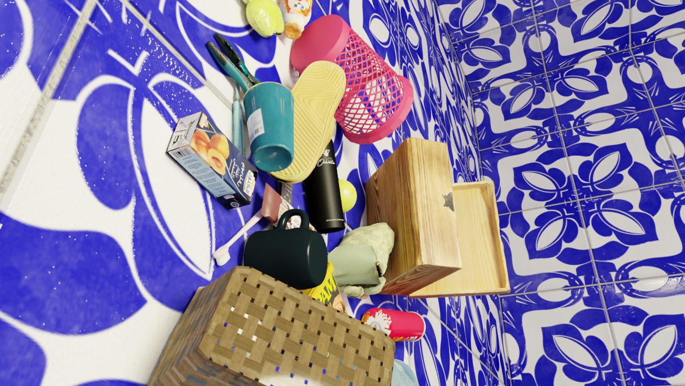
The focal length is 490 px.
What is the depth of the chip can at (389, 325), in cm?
107.0
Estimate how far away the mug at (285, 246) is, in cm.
69.9
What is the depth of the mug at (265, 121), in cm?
72.1
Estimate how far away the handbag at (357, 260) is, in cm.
94.3
